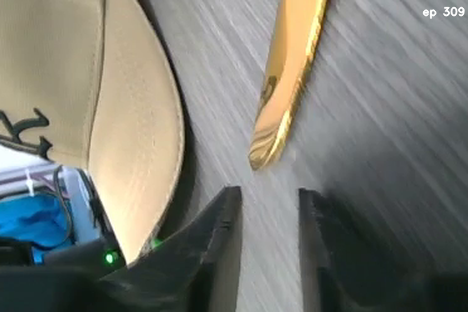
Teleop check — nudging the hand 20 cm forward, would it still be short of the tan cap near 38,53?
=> no
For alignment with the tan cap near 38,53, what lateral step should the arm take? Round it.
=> 12 cm to the left
